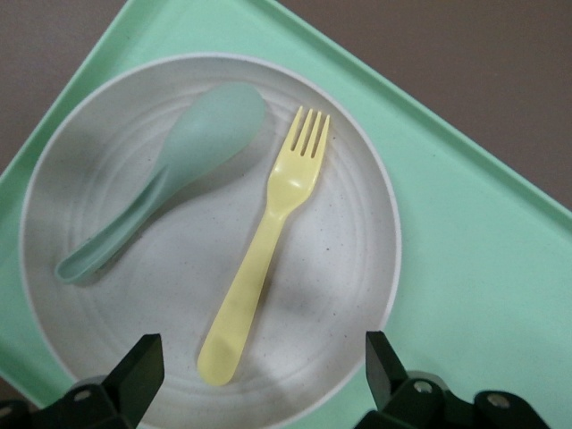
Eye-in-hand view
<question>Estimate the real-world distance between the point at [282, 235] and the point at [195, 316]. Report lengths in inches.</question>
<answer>2.7 inches.</answer>
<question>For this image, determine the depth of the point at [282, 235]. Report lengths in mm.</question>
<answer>196 millimetres.</answer>
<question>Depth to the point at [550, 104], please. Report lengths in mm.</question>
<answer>195 millimetres.</answer>
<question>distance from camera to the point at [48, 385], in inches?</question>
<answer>8.1 inches.</answer>
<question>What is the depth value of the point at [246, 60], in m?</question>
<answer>0.177 metres.</answer>
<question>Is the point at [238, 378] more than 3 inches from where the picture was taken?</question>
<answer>Yep.</answer>
